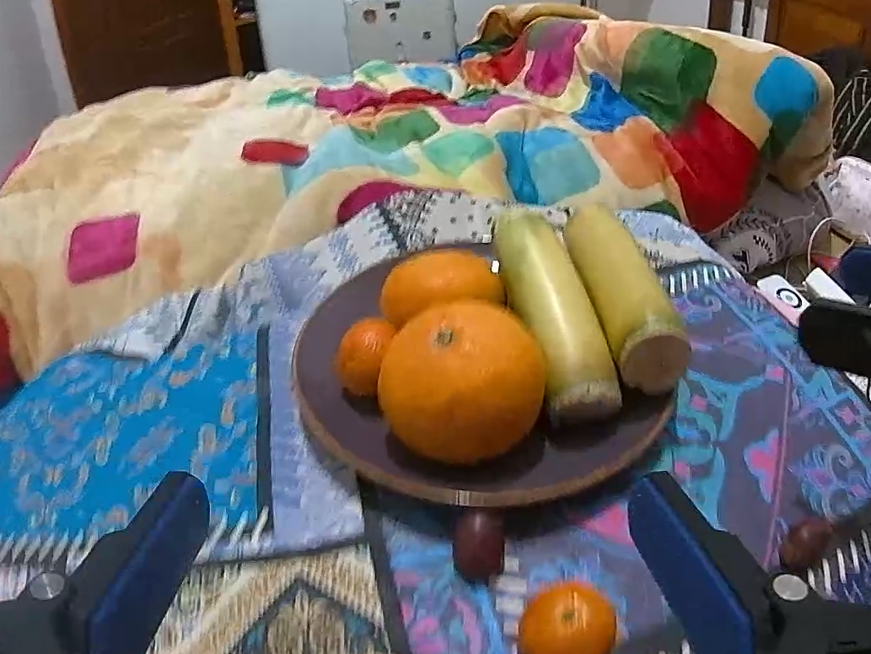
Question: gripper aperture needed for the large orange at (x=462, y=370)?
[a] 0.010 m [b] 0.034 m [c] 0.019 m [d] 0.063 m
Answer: d

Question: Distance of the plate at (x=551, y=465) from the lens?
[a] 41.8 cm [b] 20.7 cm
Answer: b

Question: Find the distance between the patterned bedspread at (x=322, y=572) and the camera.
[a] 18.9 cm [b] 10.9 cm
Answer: a

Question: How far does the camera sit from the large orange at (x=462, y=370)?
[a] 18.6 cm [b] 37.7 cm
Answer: a

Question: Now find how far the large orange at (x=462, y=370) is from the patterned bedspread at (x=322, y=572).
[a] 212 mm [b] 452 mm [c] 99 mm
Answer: c

